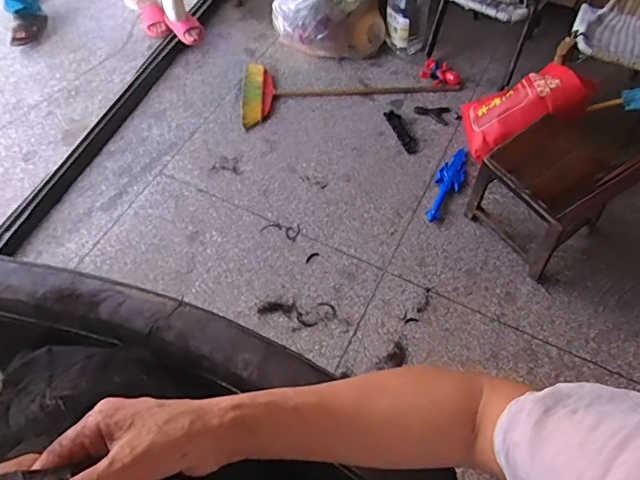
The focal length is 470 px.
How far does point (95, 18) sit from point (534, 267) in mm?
2130

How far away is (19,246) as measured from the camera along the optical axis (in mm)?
1649

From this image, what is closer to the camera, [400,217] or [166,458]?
[166,458]

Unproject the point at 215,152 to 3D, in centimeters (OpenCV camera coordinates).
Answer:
(-37.8, -32.6, 176.7)

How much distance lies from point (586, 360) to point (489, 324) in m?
0.291

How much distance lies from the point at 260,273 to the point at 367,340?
1.320 feet

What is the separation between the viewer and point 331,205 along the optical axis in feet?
5.363

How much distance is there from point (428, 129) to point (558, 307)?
2.638ft

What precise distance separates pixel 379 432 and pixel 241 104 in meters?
1.683

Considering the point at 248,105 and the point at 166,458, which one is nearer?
the point at 166,458

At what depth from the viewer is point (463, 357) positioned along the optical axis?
1358mm

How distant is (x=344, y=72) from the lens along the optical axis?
1925 millimetres

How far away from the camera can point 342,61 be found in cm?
193.6

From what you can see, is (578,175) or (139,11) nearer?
(578,175)

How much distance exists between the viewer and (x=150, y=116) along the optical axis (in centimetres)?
187.9

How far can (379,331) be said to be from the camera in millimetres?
1413

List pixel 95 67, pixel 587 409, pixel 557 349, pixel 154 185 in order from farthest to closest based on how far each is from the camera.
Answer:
pixel 95 67, pixel 154 185, pixel 557 349, pixel 587 409

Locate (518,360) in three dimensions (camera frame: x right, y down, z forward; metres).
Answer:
(0.584, 0.351, 1.334)

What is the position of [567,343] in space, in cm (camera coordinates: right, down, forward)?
(74.5, 30.9, 135.2)

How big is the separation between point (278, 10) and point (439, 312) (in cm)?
129.2

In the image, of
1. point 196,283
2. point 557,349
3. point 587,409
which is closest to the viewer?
point 587,409

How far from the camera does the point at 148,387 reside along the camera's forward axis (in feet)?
1.544

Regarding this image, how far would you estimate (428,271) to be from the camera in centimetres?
148.8
